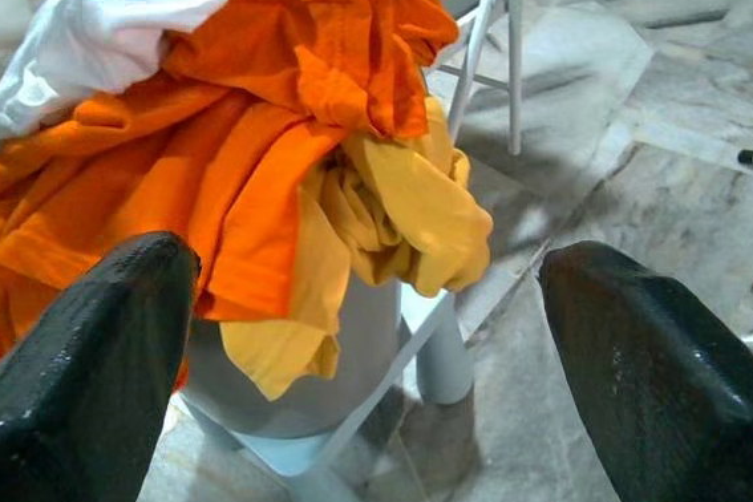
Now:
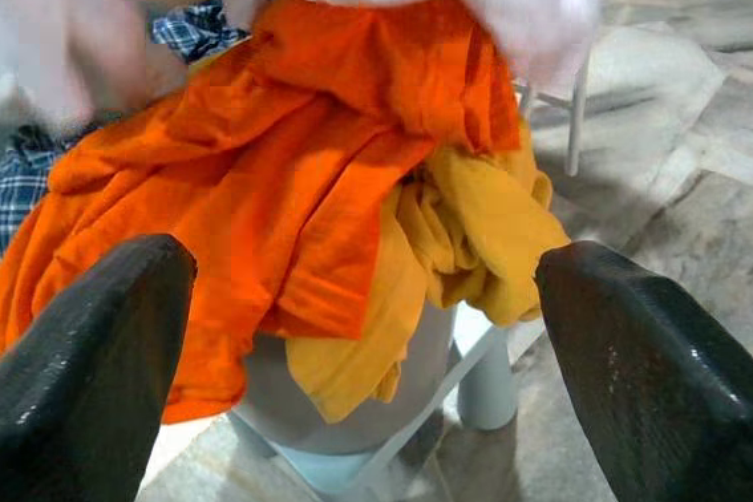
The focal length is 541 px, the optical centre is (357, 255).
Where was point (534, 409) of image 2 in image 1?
[490, 380]
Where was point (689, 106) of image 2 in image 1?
[622, 82]
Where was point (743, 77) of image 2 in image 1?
[669, 52]
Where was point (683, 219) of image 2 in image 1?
[620, 190]
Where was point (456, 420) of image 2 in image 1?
[417, 398]
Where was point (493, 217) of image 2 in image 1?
[406, 194]
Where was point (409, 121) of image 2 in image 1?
[318, 111]
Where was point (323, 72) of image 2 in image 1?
[236, 67]
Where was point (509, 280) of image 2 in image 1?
[429, 253]
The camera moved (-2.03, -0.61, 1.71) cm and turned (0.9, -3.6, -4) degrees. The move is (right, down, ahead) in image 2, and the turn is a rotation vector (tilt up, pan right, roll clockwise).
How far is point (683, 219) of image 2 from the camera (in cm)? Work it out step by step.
Same point in image 1: (620, 190)
Lens distortion: small
Without the rotation = (620, 190) rotated by (-0.9, 3.6, 4) degrees = (667, 217)
Parallax in x = 667 − 683 = -16 px
Pixels from centre = 667 − 357 = 310 px
Depth = (focal length × move right − pixels from centre × move ahead) ÷ parallax = (541 × (-2.03) − 310 × 1.71) ÷ (-16) = (-1098.23 − 530.1) ÷ (-16) = -1628.33 ÷ (-16) = 101.8 cm
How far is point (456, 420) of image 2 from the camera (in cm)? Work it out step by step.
Same point in image 1: (417, 398)
Lens distortion: small
Without the rotation = (417, 398) rotated by (-0.9, 3.6, 4) degrees = (441, 413)
Parallax in x = 441 − 456 = -15 px
Pixels from centre = 441 − 357 = 84 px
Depth = (focal length × move right − pixels from centre × move ahead) ÷ parallax = (541 × (-2.03) − 84 × 1.71) ÷ (-15) = (-1098.23 − 143.64) ÷ (-15) = -1241.87 ÷ (-15) = 82.8 cm
